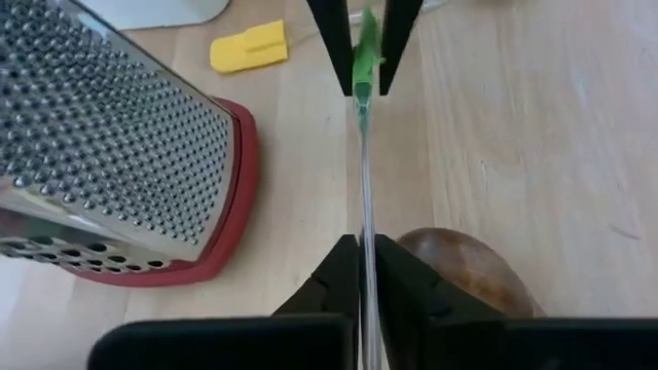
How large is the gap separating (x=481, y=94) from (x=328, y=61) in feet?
0.326

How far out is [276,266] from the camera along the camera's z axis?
0.189m

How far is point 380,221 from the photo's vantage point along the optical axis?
182 mm

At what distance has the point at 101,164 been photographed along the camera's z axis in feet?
0.393

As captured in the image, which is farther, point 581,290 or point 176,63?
point 176,63

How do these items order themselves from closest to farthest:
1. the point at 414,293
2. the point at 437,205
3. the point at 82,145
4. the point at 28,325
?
the point at 414,293 → the point at 82,145 → the point at 437,205 → the point at 28,325

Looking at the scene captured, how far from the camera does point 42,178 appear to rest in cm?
10.5

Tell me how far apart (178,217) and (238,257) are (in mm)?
53

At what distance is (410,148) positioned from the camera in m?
0.190

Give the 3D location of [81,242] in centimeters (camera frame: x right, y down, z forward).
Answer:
(-10.0, 2.1, 13.2)

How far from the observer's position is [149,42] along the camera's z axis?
0.274 metres

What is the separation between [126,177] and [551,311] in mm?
191

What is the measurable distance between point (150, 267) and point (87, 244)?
0.139ft

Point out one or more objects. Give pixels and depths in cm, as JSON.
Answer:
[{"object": "grater", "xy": [113, 154], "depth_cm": 12.4}]

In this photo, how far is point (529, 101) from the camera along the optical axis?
7.13 inches

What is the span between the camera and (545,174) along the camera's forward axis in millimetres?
168

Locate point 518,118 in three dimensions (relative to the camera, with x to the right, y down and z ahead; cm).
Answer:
(10.2, -3.8, 18.0)

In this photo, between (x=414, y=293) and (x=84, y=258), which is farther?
(x=84, y=258)
